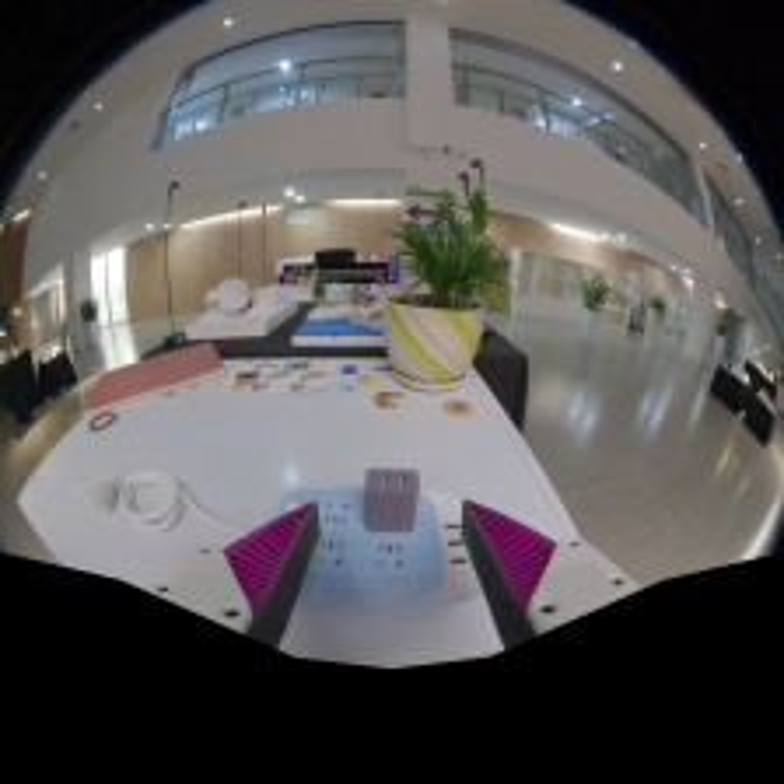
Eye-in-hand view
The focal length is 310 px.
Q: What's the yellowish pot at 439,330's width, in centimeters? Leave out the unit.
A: 15.3
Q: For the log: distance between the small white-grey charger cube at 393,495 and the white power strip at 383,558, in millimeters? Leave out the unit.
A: 50
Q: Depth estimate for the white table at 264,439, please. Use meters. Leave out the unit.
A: 0.386
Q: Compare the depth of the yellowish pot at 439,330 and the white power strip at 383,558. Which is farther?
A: yellowish pot
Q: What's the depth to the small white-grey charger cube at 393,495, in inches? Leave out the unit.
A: 8.2
